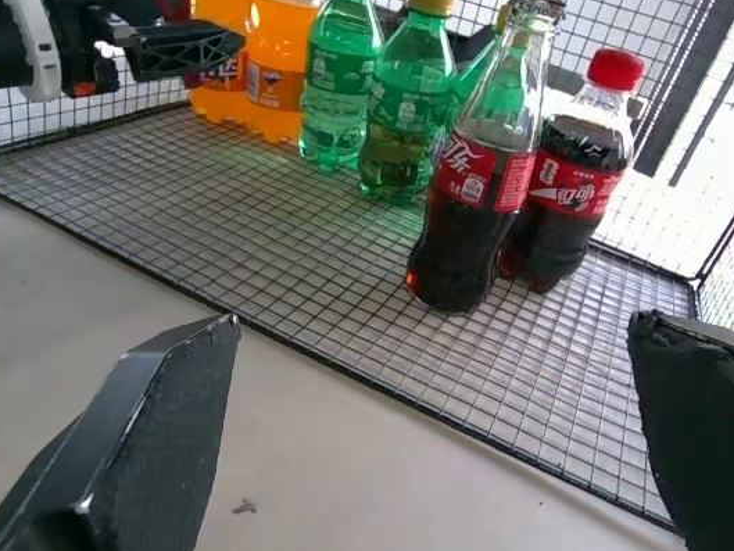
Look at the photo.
Measured from the camera, the point at column 333, row 128 is 44.1 centimetres away.
The point at column 183, row 496 lies at a distance from the point at column 229, row 168 of about 38.8 centimetres.
In this image, the depth of the point at column 36, row 145 is roughly 40.3 centimetres.
From the viewpoint of this photo, the point at column 229, row 168 is 43.6 centimetres away.
Relative to the camera, the point at column 183, row 496 sits at a depth of 7.6 centimetres.
